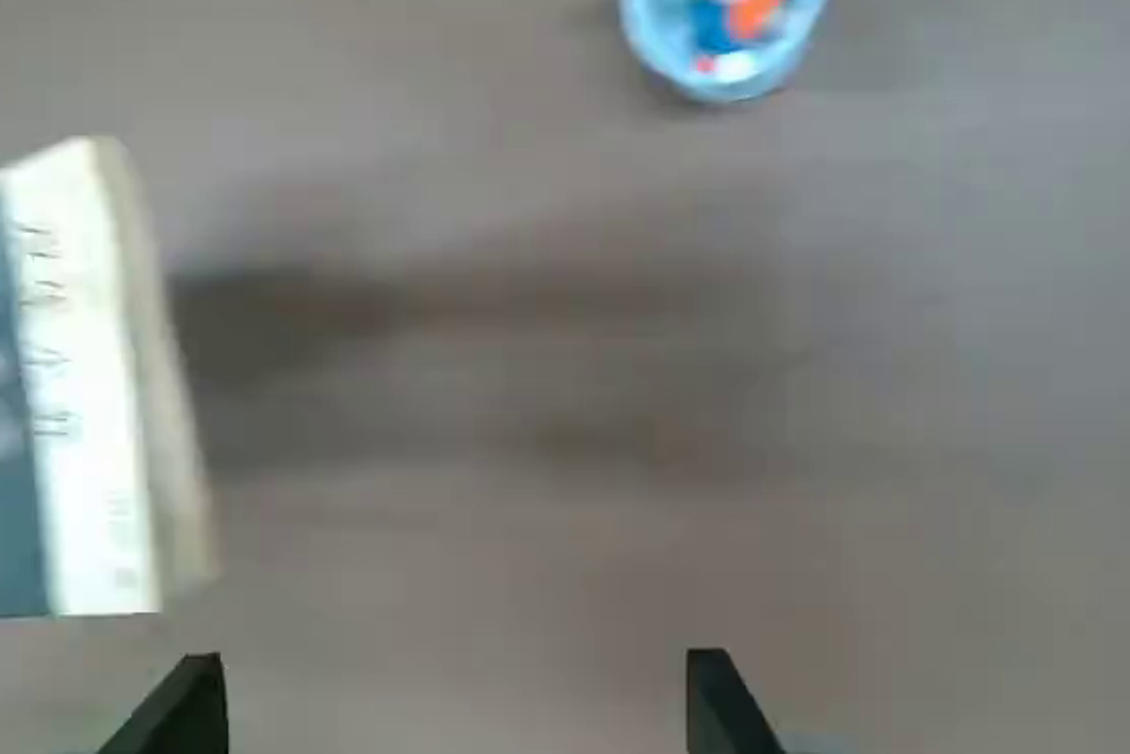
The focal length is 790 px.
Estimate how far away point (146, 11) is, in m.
0.614
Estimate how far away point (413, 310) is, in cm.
58.1
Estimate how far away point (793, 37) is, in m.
0.383
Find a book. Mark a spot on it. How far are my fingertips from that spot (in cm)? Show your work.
Where the fingertips would meet: at (463, 655), depth ≈ 15.6 cm
Book: at (33, 484), depth ≈ 30.3 cm
Forward = object depth − fingertip depth = 30.3 − 15.6 = 14.7 cm
Right of the fingertips ≈ -17.6 cm
Down from the fingertips ≈ -1.5 cm
Straight-line distance = √(forward² + right² + down²) = √(14.7² + (-17.6)² + (-1.5)²) = 23.0 cm
